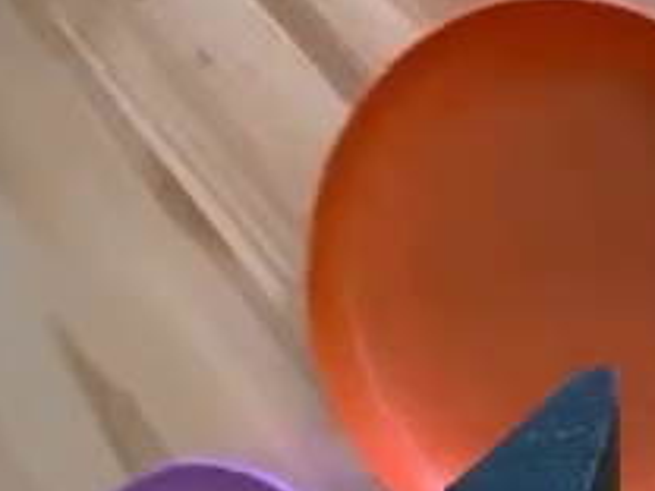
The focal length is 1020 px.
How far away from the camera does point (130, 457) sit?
523mm

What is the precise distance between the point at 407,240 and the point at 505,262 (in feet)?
0.144

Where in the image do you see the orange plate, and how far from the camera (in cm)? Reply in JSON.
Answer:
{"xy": [555, 265], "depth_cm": 36.9}

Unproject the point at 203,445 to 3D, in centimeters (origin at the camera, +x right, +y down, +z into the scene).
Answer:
(-5.2, 9.0, 49.2)

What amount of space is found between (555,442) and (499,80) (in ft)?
1.005

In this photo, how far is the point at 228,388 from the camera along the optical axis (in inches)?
18.98

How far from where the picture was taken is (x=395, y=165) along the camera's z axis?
0.404 metres

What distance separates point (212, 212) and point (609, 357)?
205 mm

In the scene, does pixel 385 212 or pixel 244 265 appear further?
pixel 244 265

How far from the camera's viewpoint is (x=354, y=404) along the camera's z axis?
1.329 ft

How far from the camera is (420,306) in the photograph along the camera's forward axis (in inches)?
15.97

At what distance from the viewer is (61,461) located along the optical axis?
21.79 inches

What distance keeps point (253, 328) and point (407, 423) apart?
0.098 meters

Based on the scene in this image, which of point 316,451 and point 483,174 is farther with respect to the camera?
point 316,451

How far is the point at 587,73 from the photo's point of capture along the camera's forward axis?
352 mm

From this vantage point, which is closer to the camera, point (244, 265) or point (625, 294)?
point (625, 294)

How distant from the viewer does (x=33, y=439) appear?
0.567 m

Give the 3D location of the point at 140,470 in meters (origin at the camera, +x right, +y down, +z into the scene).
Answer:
(-0.083, 0.105, 0.518)
